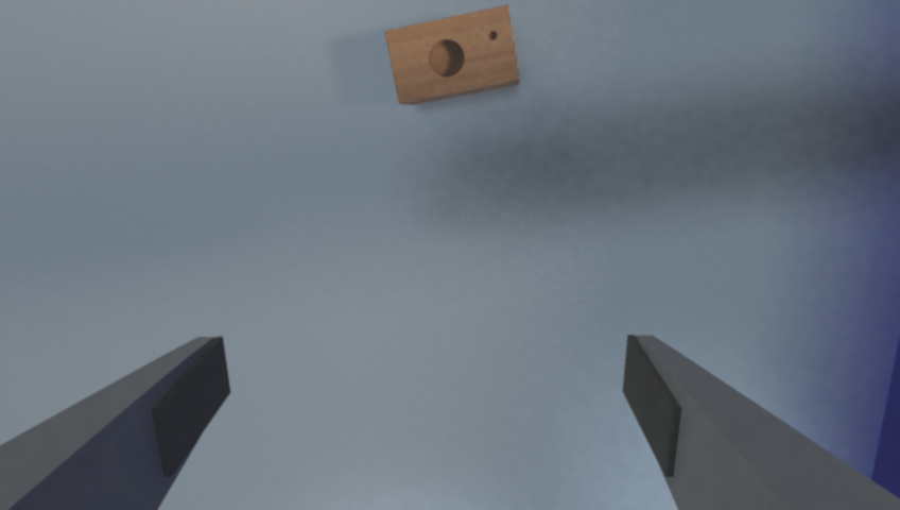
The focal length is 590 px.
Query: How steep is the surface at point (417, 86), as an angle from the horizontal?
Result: 0°
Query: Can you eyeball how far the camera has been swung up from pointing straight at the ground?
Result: 15°
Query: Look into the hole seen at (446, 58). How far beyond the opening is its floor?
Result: 0.9 cm
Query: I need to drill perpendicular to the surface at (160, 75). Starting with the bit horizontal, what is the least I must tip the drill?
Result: 90°
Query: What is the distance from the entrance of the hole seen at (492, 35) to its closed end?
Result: 0.4 cm
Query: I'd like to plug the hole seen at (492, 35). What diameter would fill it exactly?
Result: 0.4 cm
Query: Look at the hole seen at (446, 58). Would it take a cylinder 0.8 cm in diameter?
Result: yes
